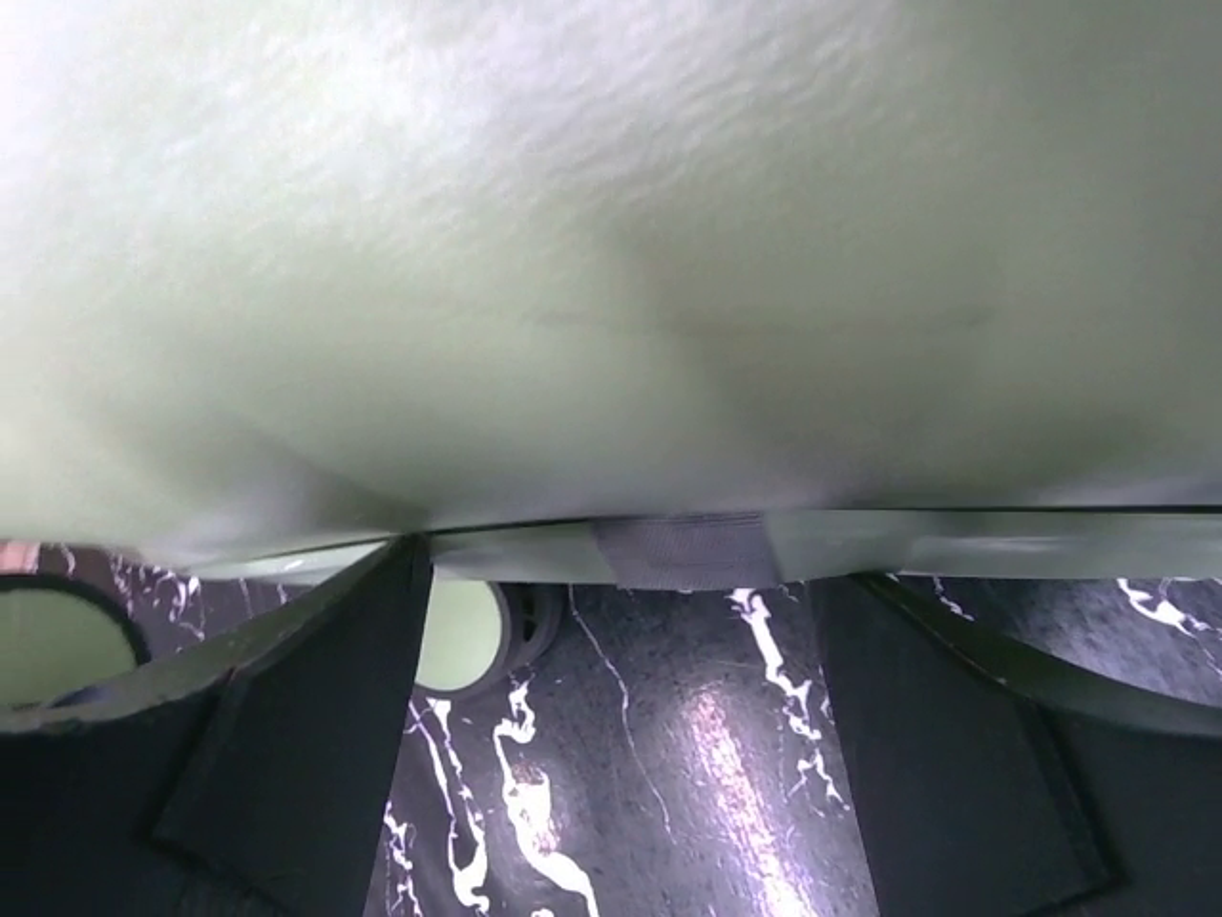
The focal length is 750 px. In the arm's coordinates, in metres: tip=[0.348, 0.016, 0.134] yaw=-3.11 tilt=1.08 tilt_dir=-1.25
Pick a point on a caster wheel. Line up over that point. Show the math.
Caster wheel: at (485, 629)
Going straight down, the gripper lands at: (782, 563)
Gap right in the image ≈ -0.087 m
Gap up in the image ≈ -0.020 m
Image right, in the arm's axes = (cos(yaw), sin(yaw)) = (cos(-3.11), sin(-3.11)) = (-1.000, -0.032)
Image up, in the arm's axes = (-sin(yaw), cos(yaw)) = (0.032, -1.000)
Move = gap right * image right + gap up * image up = -0.087 * (-1.000, -0.032) + (-0.020) * (0.032, -1.000) = (0.086, 0.023) m
Goal = tip + move = (0.348, 0.016) + (0.086, 0.023) = (0.434, 0.039) m
Length of the move = sqrt(0.086^2 + 0.023^2) = 0.089 m
Lined up to begin with (within 0.02 m)? 0.089 >= 0.02, so no
